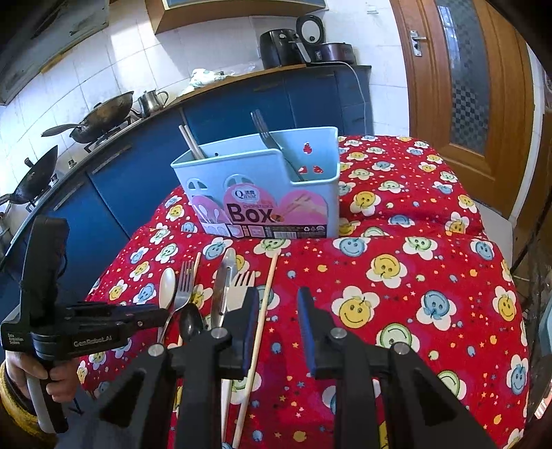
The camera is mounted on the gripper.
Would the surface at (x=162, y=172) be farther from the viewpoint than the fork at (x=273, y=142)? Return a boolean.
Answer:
true
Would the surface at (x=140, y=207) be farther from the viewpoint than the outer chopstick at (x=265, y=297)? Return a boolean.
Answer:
true
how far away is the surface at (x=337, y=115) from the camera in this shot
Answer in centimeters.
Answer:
approx. 101.7 cm
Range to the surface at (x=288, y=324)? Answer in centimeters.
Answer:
approx. 16.6 cm
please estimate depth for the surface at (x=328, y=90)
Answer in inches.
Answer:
approx. 35.2 in
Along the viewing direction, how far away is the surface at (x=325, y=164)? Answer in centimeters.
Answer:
approx. 23.0 cm
